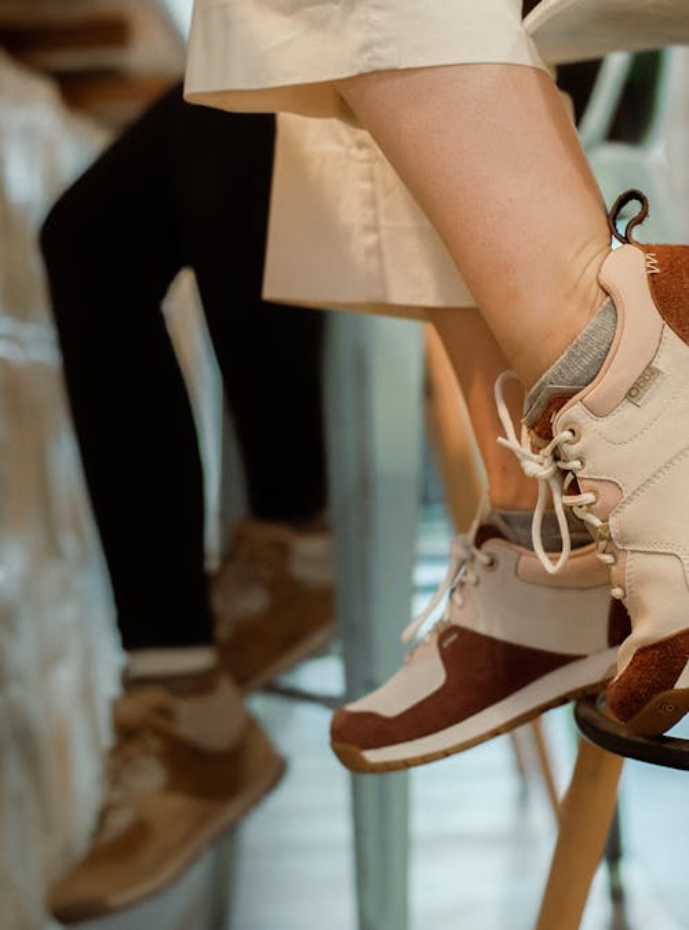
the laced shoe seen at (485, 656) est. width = 12 cm
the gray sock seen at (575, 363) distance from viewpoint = 110 cm
